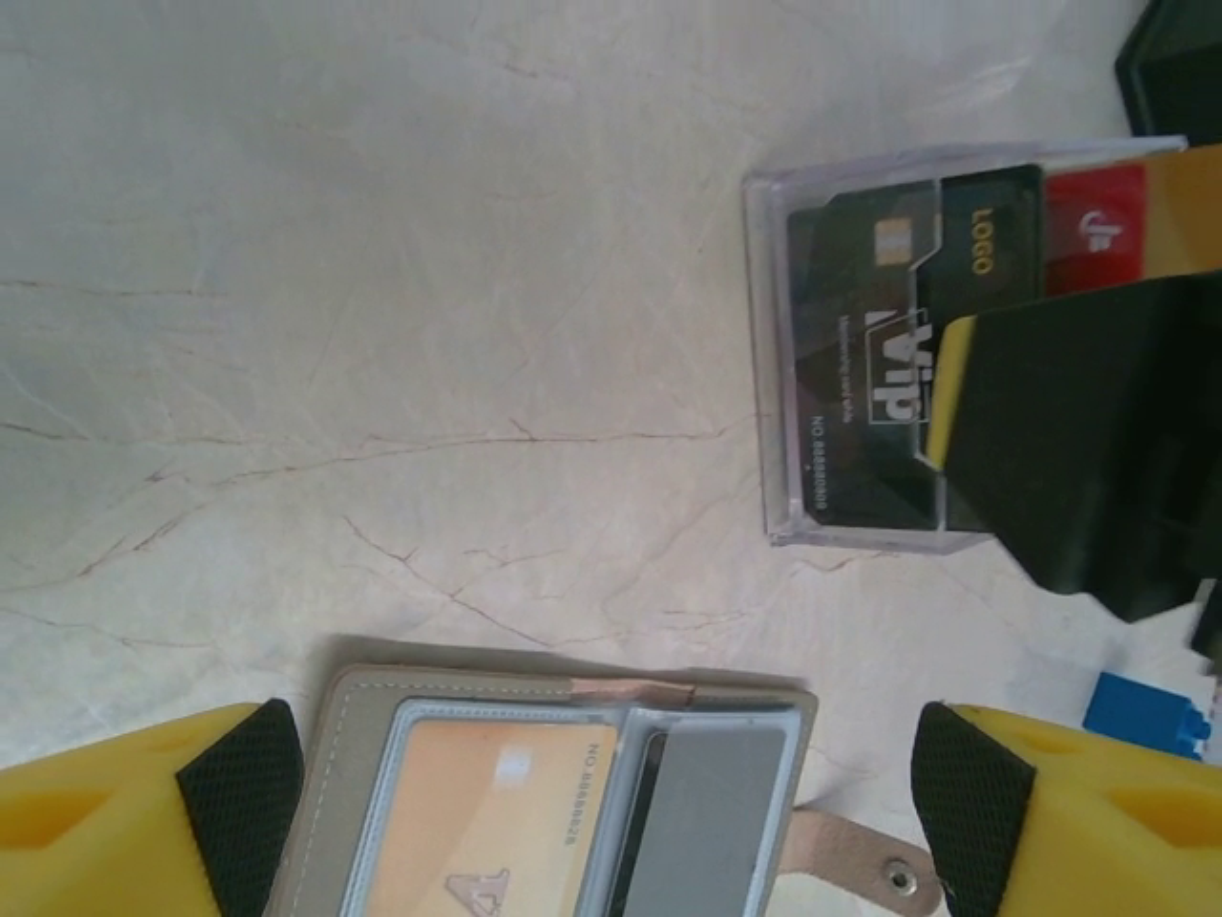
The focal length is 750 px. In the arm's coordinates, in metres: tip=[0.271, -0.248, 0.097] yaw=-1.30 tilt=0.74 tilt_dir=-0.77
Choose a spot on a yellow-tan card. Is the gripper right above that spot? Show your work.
Yellow-tan card: pixel (487, 820)
Spot straight below the gripper: (367, 601)
Gap right in the image ~ 0.022 m
Gap up in the image ~ -0.053 m
Image right, in the arm's axes = (cos(yaw), sin(yaw)) = (cos(-1.30), sin(-1.30)) = (0.267, -0.964)
Image up, in the arm's axes = (-sin(yaw), cos(yaw)) = (0.964, 0.267)
Move = gap right * image right + gap up * image up = 0.022 * (0.267, -0.964) + (-0.053) * (0.964, 0.267) = (-0.045, -0.035) m
New position = tip + move = (0.271, -0.248) + (-0.045, -0.035) = (0.226, -0.283) m
Distance to move = sqrt((-0.045)**2 + (-0.035)**2) = 0.057 m
Lined up (within 0.02 m)? 0.057 >= 0.02, so no
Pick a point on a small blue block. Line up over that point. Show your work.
Small blue block: pixel (1144, 711)
Spot straight below the gripper: (367, 601)
Gap right in the image ~ 0.373 m
Gap up in the image ~ -0.121 m
Image right, in the arm's axes = (cos(yaw), sin(yaw)) = (cos(-1.30), sin(-1.30)) = (0.267, -0.964)
Image up, in the arm's axes = (-sin(yaw), cos(yaw)) = (0.964, 0.267)
Move = gap right * image right + gap up * image up = 0.373 * (0.267, -0.964) + (-0.121) * (0.964, 0.267) = (-0.017, -0.392) m
New position = tip + move = (0.271, -0.248) + (-0.017, -0.392) = (0.254, -0.640) m
Distance to move = sqrt((-0.017)**2 + (-0.392)**2) = 0.392 m
Already lined up (within 0.02 m)? 0.392 >= 0.02, so no
